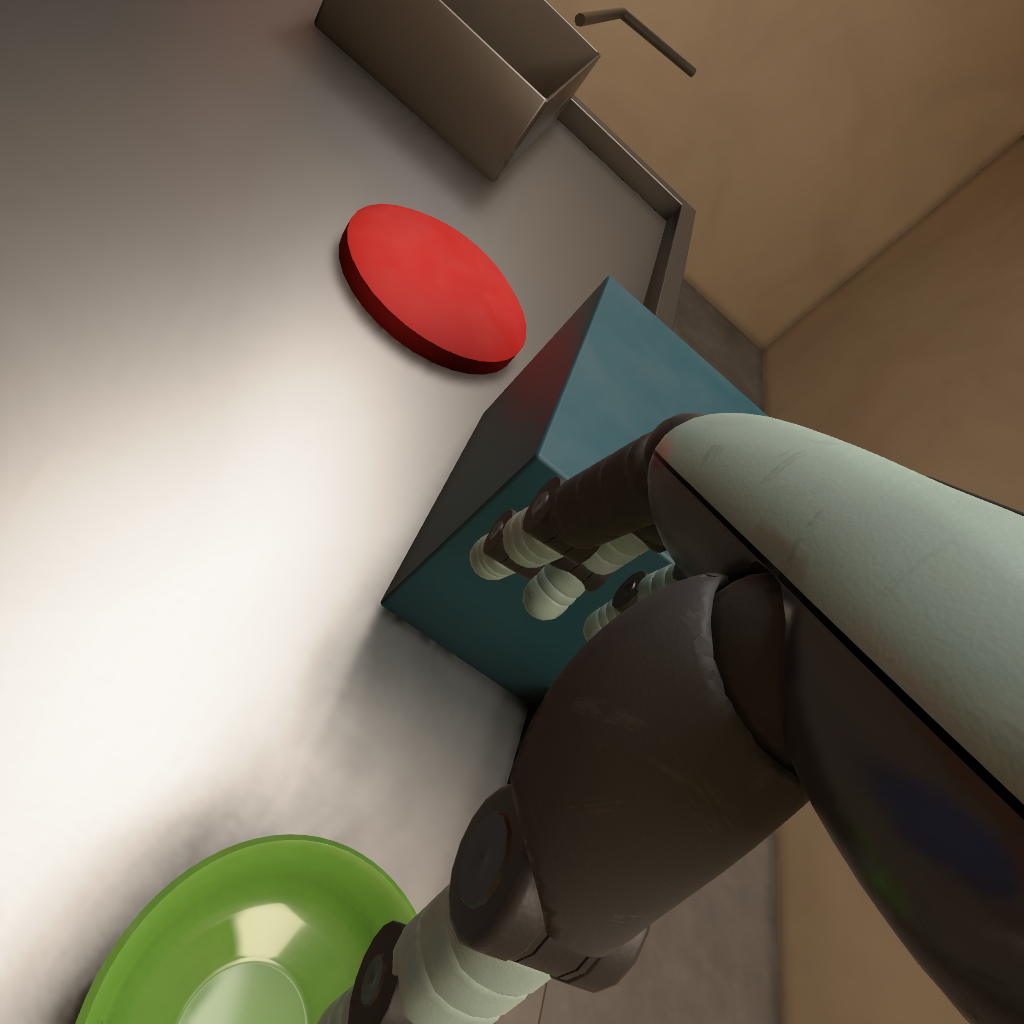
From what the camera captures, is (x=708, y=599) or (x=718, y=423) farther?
(x=718, y=423)

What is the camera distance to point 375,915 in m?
0.24

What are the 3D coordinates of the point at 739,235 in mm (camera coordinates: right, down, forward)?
(1078, -1310, 3298)

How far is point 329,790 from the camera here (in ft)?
0.92

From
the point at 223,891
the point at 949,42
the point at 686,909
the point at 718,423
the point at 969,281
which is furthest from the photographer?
the point at 949,42

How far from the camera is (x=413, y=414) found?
43.1 centimetres

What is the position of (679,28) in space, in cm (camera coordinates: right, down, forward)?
(68.8, -198.6, 285.9)

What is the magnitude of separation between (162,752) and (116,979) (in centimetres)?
7.8

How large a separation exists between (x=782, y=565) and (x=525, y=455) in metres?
0.20

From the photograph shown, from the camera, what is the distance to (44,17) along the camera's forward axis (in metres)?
0.42

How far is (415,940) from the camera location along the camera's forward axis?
0.338 feet

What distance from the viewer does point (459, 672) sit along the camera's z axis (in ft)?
1.14

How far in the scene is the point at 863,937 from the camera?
1376mm

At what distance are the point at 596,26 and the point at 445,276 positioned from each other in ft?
10.18

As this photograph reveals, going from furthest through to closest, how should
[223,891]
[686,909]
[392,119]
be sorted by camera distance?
[686,909] > [392,119] > [223,891]

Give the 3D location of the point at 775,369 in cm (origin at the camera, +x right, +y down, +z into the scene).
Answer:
(126.6, -68.5, 334.3)

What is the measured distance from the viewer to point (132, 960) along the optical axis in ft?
0.64

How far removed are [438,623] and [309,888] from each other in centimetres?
12.9

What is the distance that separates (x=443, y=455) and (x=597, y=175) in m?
0.62

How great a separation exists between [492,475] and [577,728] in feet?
0.75

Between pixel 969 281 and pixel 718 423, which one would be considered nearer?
pixel 718 423

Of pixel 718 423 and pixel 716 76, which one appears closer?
pixel 718 423

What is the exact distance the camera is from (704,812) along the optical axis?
2.91 inches
